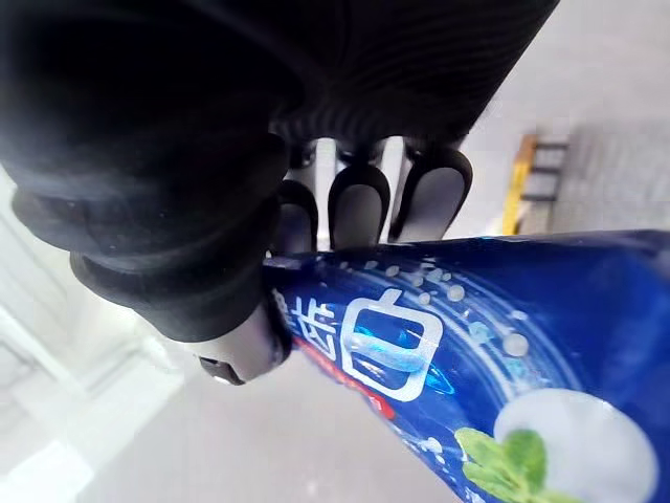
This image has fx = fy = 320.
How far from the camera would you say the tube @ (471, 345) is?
Depth: 5.4 centimetres.
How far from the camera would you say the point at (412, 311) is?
Depth: 6.1 centimetres.
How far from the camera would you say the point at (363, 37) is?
Depth: 5.3 centimetres.
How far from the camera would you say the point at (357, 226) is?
Depth: 11.4 centimetres.
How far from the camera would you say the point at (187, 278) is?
Depth: 6.6 centimetres.
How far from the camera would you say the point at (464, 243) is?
Depth: 6.2 centimetres.
